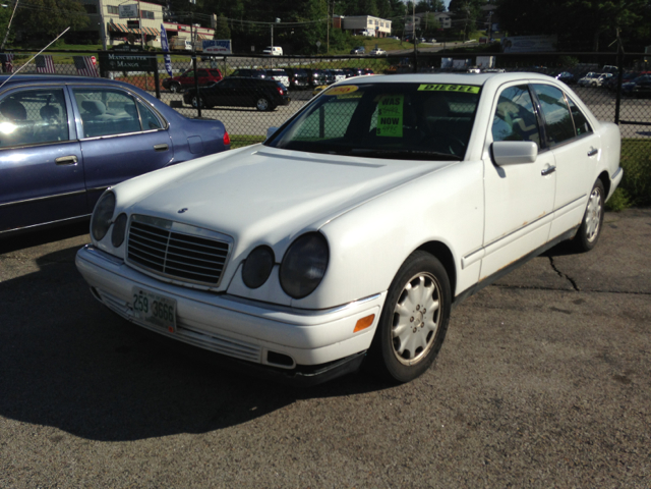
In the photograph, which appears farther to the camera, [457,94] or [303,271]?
[457,94]

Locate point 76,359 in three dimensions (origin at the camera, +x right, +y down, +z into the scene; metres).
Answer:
(-1.43, 0.66, 3.36)

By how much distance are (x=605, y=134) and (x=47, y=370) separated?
15.3ft

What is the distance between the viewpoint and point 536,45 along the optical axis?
259 ft

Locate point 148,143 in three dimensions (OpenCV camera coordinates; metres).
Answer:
(-1.76, -1.00, 5.80)

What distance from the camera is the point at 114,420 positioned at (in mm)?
2766

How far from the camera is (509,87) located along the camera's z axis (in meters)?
3.97

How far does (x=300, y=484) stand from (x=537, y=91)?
3304 mm

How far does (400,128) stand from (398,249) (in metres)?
1.33

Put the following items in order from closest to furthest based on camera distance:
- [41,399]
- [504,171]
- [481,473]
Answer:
[481,473] → [41,399] → [504,171]

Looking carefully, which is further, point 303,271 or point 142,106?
point 142,106

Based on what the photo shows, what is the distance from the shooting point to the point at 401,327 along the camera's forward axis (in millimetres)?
2916

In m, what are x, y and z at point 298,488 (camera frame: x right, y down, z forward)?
(-0.11, 0.96, 2.30)

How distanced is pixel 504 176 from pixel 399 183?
0.85 meters

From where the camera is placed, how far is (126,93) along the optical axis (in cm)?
584

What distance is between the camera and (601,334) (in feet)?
12.1

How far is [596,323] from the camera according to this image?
12.7 ft

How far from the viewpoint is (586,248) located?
5.20m

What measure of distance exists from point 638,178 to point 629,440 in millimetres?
5607

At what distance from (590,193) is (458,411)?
9.22 feet

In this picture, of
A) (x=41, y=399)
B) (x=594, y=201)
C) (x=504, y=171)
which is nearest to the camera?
(x=41, y=399)

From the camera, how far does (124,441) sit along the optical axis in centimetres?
261
